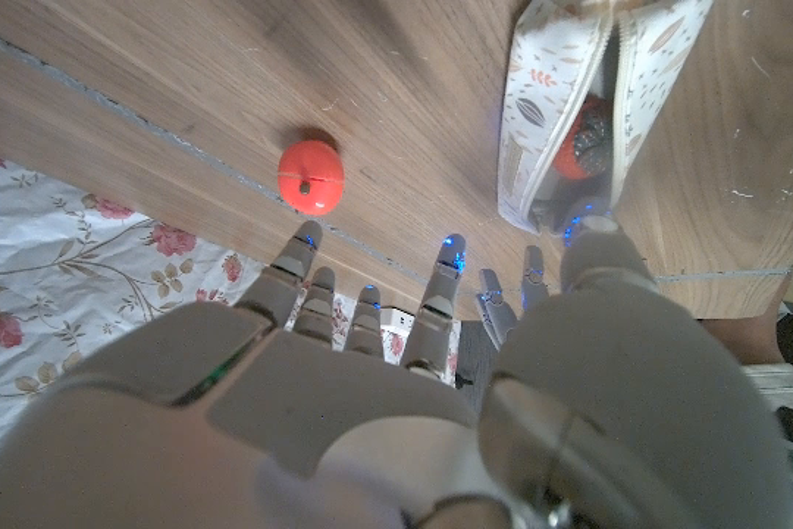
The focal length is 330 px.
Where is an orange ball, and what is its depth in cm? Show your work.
Position in the image: (310, 174)
Opposite edges: (278, 178), (344, 178)
Apparent size = 344 − 278 = 66 px
Real size ≈ 5.4 cm
Depth = focal length × real size / apparent size = 330 × 5.4 / 66 = 27.0 cm
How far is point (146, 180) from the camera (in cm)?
40.4
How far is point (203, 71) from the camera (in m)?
0.238
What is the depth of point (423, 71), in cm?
21.1
